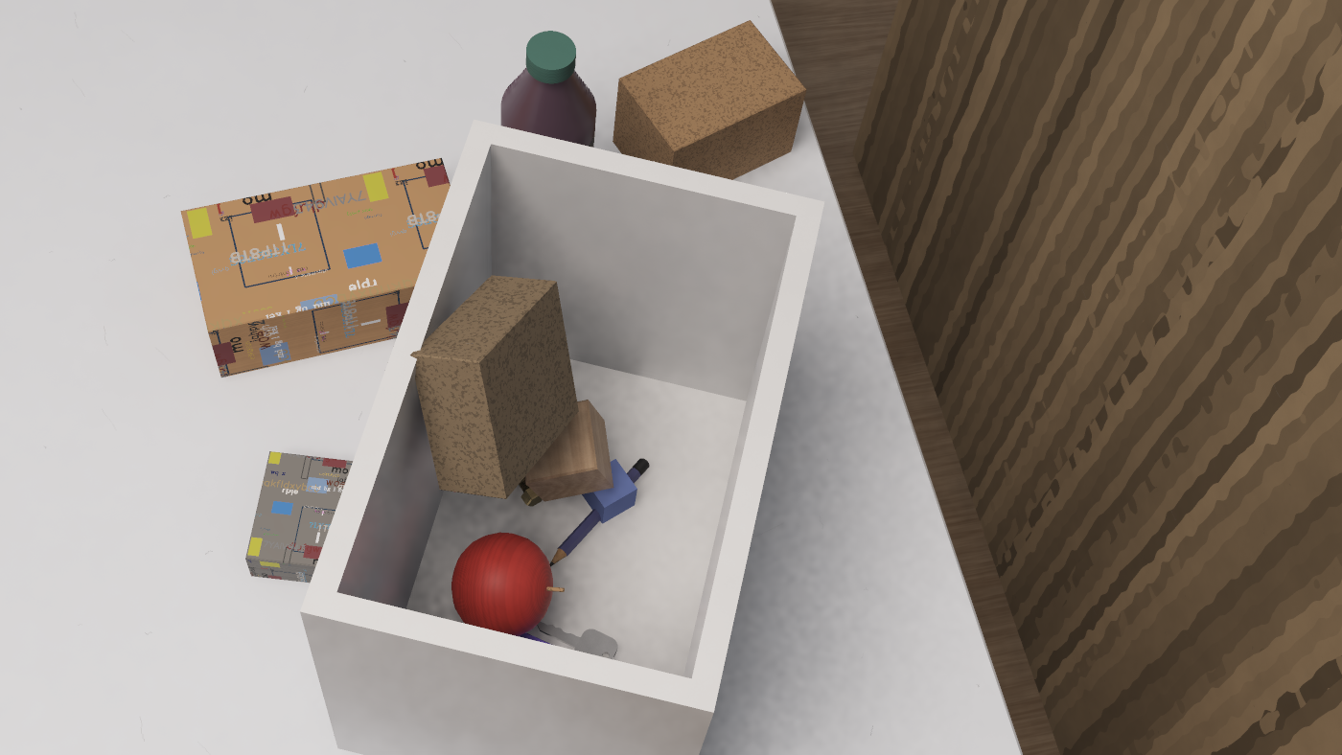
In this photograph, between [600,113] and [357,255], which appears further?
[600,113]

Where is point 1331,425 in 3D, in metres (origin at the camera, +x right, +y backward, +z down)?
(0.493, -1.280, 0.036)

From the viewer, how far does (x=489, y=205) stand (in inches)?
39.02

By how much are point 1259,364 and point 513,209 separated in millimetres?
678

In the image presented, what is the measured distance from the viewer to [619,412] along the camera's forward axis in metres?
1.118

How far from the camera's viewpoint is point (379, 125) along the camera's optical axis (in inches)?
47.83

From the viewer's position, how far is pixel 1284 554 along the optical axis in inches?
54.20

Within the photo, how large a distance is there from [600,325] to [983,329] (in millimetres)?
935

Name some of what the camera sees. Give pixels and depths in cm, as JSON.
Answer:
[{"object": "cube", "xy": [574, 459], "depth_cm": 102.3}, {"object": "box", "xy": [496, 385], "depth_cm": 88.0}]

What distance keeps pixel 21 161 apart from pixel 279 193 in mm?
205

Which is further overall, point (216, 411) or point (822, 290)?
point (822, 290)

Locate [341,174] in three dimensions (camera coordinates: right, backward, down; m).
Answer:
(-0.229, -1.192, -0.141)

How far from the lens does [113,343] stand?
1.113 meters

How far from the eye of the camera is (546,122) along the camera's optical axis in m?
1.054

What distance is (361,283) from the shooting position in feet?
3.546

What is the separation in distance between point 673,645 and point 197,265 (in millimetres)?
380

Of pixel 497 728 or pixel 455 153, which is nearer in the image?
pixel 497 728

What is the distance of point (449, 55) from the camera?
125.0 cm
